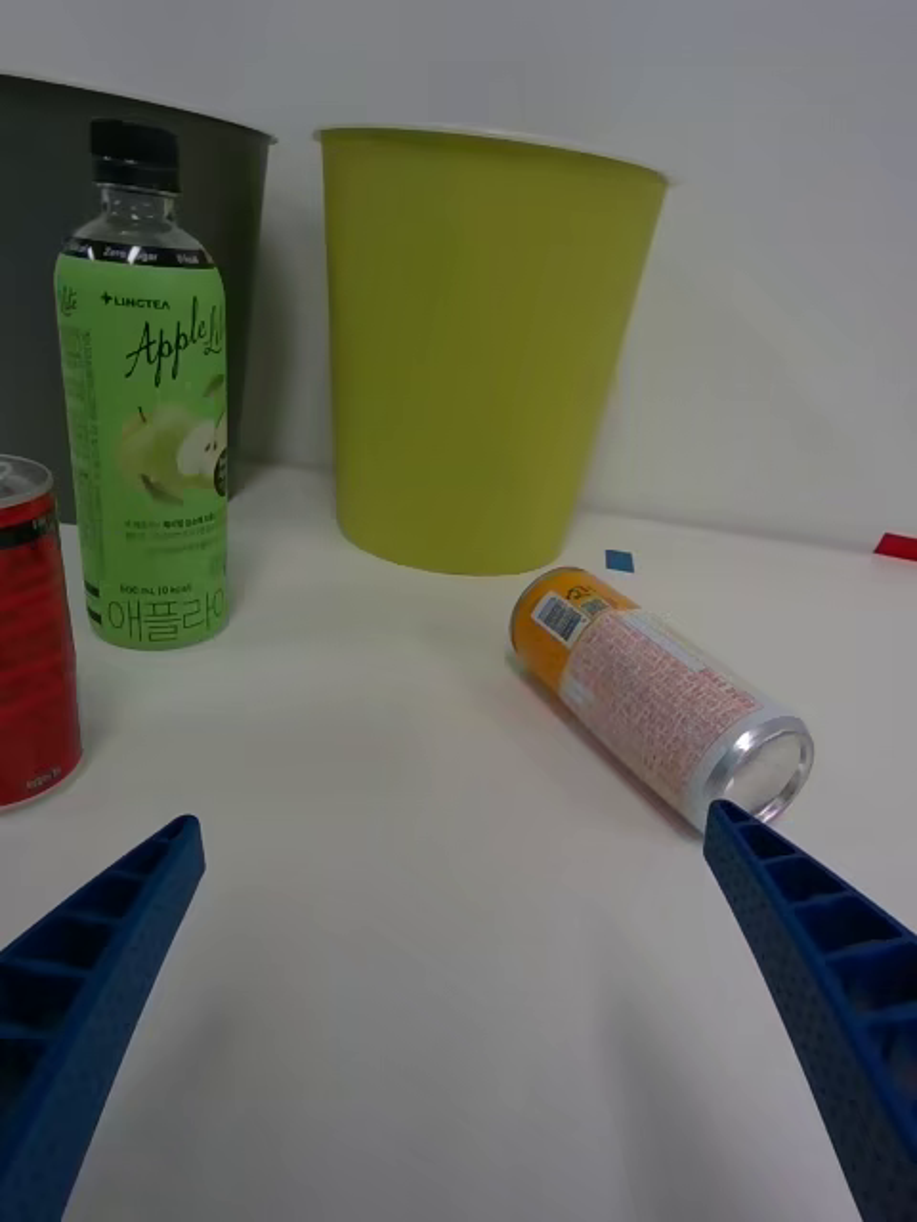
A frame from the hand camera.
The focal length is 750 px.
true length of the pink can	14 centimeters
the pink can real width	5 centimeters
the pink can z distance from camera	27 centimeters
